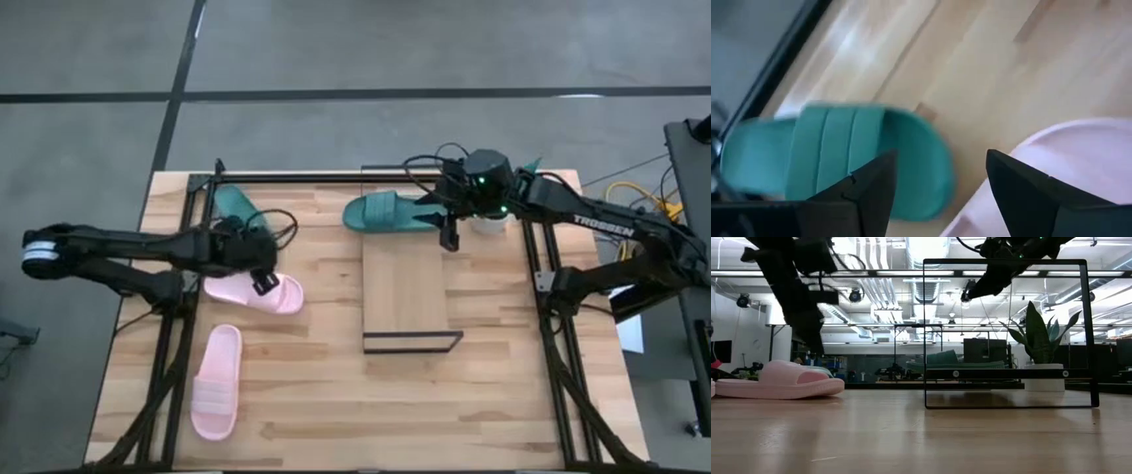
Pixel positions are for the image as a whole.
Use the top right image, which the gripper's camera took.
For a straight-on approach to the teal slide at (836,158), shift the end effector 3.1 in left and 1.2 in down.
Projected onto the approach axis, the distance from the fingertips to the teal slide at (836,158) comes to 2.0 in.
